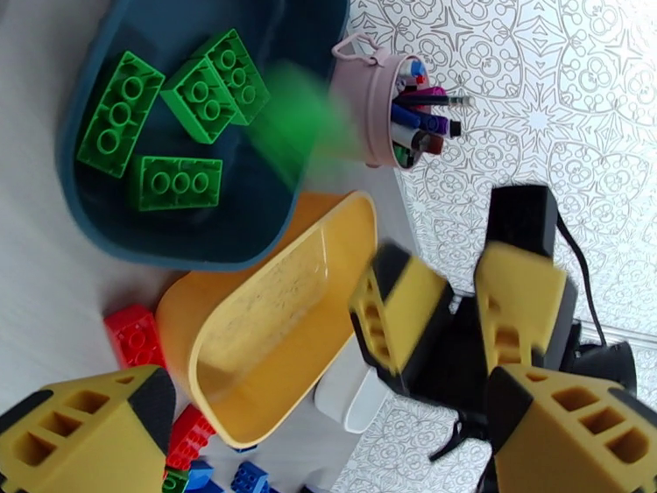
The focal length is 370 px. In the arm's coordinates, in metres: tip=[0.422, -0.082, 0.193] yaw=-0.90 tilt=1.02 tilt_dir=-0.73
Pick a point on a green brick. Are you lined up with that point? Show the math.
Green brick: pixel (130, 93)
Going straight down, the gripper lands at: (67, 246)
Gap right in the image ≈ 0.044 m
Gap up in the image ≈ 0.083 m
Image right, in the arm's axes = (cos(yaw), sin(yaw)) = (cos(-0.90), sin(-0.90)) = (0.622, -0.783)
Image up, in the arm's axes = (-sin(yaw), cos(yaw)) = (0.783, 0.622)
Move = gap right · image right + gap up · image up = 0.044 · (0.622, -0.783) + 0.083 · (0.783, 0.622) = (0.092, 0.017) m
New position = tip + move = (0.422, -0.082) + (0.092, 0.017) = (0.514, -0.065) m
Length of the move = √(0.092² + 0.017²) = 0.094 m
Lined up (within 0.02 m)? 0.094 ≥ 0.02, so no
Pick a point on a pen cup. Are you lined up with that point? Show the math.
Pen cup: pixel (363, 82)
Going straight down, the gripper lands at: (67, 246)
Gap right in the image ≈ 0.178 m
Gap up in the image ≈ 0.086 m
Image right, in the arm's axes = (cos(yaw), sin(yaw)) = (cos(-0.90), sin(-0.90)) = (0.622, -0.783)
Image up, in the arm's axes = (-sin(yaw), cos(yaw)) = (0.783, 0.622)
Move = gap right · image right + gap up · image up = 0.178 · (0.622, -0.783) + 0.086 · (0.783, 0.622) = (0.178, -0.086) m
New position = tip + move = (0.422, -0.082) + (0.178, -0.086) = (0.600, -0.168) m
Length of the move = √(0.178² + (-0.086)²) = 0.198 m
Lined up (within 0.02 m)? 0.198 ≥ 0.02, so no
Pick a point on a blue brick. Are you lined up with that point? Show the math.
Blue brick: pixel (201, 470)
Going straight down, the gripper lands at: (67, 246)
Gap right in the image ≈ 0.041 m
Gap up in the image ≈ -0.267 m
Image right, in the arm's axes = (cos(yaw), sin(yaw)) = (cos(-0.90), sin(-0.90)) = (0.622, -0.783)
Image up, in the arm's axes = (-sin(yaw), cos(yaw)) = (0.783, 0.622)
Move = gap right · image right + gap up · image up = 0.041 · (0.622, -0.783) + (-0.267) · (0.783, 0.622) = (-0.184, -0.198) m
New position = tip + move = (0.422, -0.082) + (-0.184, -0.198) = (0.238, -0.280) m
Length of the move = √((-0.184)² + (-0.198)²) = 0.270 m
Lined up (within 0.02 m)? 0.270 ≥ 0.02, so no
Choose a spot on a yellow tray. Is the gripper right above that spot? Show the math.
Yellow tray: pixel (249, 337)
Going straight down, the gripper lands at: (67, 246)
Gap right in the image ≈ 0.145 m
Gap up in the image ≈ -0.143 m
Image right, in the arm's axes = (cos(yaw), sin(yaw)) = (cos(-0.90), sin(-0.90)) = (0.622, -0.783)
Image up, in the arm's axes = (-sin(yaw), cos(yaw)) = (0.783, 0.622)
Move = gap right · image right + gap up · image up = 0.145 · (0.622, -0.783) + (-0.143) · (0.783, 0.622) = (-0.022, -0.202) m
New position = tip + move = (0.422, -0.082) + (-0.022, -0.202) = (0.400, -0.284) m
Length of the move = √((-0.022)² + (-0.202)²) = 0.203 m
Lined up (within 0.02 m)? 0.203 ≥ 0.02, so no
